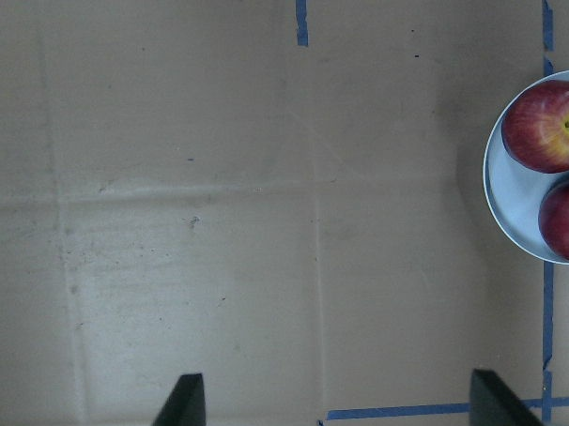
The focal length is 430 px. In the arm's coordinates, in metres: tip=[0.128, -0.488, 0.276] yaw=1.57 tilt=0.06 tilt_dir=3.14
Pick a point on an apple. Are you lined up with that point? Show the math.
Apple: pixel (551, 124)
Where the gripper would land: (316, 274)
Gap right in the picture ≈ 0.192 m
Gap up in the picture ≈ 0.130 m
Picture right, in the arm's axes = (cos(yaw), sin(yaw)) = (cos(1.57), sin(1.57)) = (0.001, 1.000)
Picture up, in the arm's axes = (-sin(yaw), cos(yaw)) = (-1.000, 0.001)
Move = gap right · picture right + gap up · picture up = 0.192 · (0.001, 1.000) + 0.130 · (-1.000, 0.001) = (-0.130, 0.192) m
Target = tip + move = (0.128, -0.488) + (-0.130, 0.192) = (-0.002, -0.296) m
Distance to move = √((-0.130)² + 0.192²) = 0.232 m
Lined up (within 0.02 m)? 0.232 ≥ 0.02, so no
